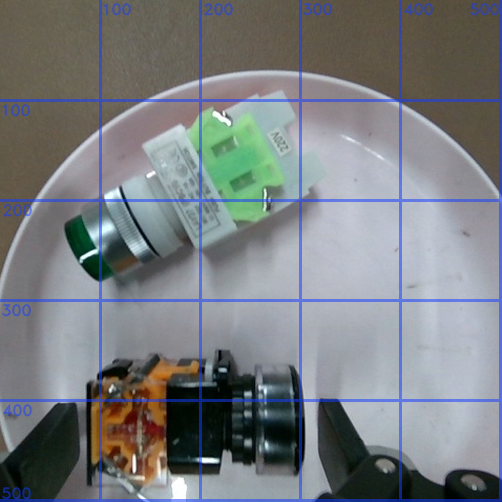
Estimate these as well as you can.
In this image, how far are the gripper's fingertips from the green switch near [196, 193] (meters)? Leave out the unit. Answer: 0.091
